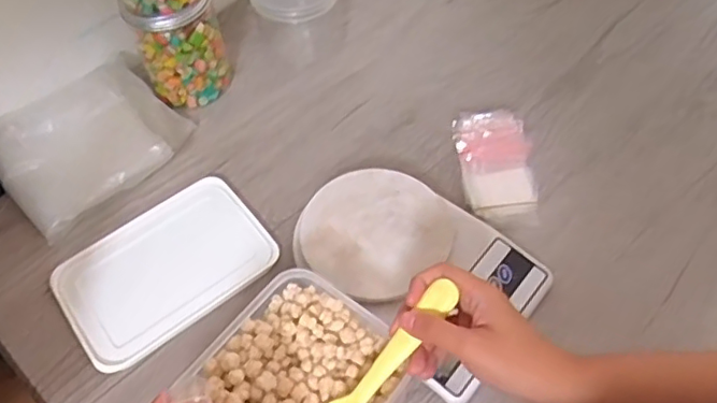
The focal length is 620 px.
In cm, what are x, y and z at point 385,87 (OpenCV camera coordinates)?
(3.0, -12.9, 70.6)

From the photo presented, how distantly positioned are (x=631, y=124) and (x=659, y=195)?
0.087 m

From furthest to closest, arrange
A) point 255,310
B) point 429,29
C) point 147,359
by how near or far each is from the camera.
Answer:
point 429,29
point 147,359
point 255,310

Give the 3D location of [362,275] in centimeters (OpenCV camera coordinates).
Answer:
(0.4, 6.3, 53.4)

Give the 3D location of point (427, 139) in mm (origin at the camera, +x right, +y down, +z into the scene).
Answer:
(73, -67, 667)

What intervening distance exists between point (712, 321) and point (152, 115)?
0.572 m

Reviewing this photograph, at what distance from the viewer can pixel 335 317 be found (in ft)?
1.519

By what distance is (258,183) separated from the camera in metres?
0.636

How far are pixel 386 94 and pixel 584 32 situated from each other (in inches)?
10.22

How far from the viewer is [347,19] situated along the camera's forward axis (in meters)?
0.766

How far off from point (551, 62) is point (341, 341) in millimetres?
446

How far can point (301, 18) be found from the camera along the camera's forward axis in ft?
2.228

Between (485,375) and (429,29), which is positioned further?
(429,29)

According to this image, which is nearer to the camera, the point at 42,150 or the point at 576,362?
the point at 576,362

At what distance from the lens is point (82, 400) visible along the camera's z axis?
1.704 ft

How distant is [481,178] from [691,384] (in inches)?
10.91

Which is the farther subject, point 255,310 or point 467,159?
point 467,159

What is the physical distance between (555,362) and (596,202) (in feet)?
0.904

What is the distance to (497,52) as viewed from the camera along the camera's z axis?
28.97 inches

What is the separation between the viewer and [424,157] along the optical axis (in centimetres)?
66.0

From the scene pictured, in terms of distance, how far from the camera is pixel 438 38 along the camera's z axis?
0.752 meters

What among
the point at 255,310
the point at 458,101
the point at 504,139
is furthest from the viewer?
the point at 458,101

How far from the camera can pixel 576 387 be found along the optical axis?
0.380 m
